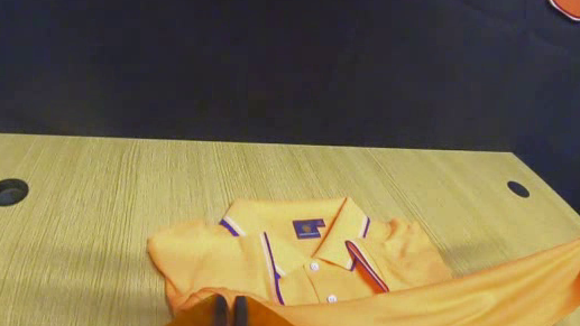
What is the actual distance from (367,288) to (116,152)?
375 mm

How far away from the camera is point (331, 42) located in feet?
1.511

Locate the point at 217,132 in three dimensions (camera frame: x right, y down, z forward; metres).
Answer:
(-0.108, -0.051, 0.523)

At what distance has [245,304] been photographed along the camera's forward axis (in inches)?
5.14

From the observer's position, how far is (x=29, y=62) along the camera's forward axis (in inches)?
14.04

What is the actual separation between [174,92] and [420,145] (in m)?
0.451

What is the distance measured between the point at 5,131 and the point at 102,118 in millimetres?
167

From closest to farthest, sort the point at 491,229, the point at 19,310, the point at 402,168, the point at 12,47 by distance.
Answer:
the point at 19,310 < the point at 12,47 < the point at 491,229 < the point at 402,168

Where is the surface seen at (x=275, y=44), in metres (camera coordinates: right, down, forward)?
(-0.015, -0.175, 0.445)

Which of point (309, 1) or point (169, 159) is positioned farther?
point (169, 159)

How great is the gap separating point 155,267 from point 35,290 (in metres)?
0.121

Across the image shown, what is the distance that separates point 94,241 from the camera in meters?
0.317

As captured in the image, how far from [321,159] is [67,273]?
0.396m

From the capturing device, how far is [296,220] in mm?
413

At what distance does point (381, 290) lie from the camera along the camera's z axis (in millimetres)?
334

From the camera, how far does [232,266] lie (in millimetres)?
324

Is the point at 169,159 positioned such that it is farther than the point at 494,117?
No

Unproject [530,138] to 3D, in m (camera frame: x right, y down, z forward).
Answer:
(0.596, -0.062, 0.738)

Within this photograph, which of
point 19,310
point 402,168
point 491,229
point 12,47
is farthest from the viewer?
point 402,168

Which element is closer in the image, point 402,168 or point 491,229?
point 491,229

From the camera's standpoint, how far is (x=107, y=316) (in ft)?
0.824

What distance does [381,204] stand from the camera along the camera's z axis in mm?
481

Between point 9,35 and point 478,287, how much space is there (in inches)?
23.12
